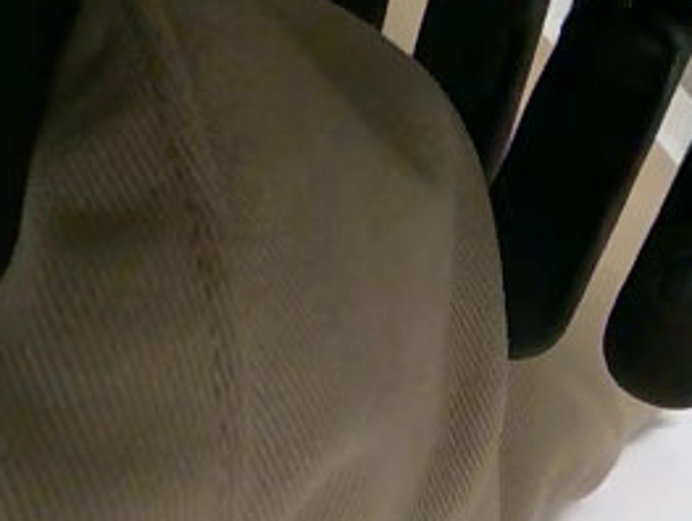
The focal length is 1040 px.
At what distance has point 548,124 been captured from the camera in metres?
0.132

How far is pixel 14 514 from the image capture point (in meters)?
0.074

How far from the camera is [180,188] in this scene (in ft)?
0.266

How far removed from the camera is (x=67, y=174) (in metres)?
0.082

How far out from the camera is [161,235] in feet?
0.263

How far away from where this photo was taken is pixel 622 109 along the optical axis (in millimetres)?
130

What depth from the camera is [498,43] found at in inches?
5.60

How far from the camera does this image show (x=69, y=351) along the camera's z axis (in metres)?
0.077

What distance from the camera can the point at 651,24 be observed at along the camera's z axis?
12.7 centimetres
